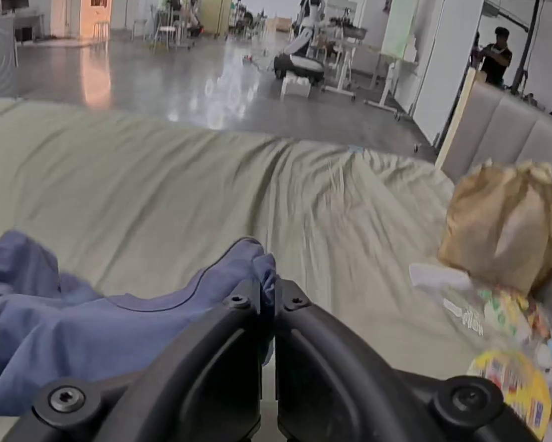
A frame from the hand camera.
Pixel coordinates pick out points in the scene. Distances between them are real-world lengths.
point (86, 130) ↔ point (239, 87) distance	105.6in.
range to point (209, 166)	27.1in.
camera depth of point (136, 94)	97.8in.
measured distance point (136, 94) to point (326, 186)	104.4in.
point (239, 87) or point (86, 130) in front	Point (86, 130).
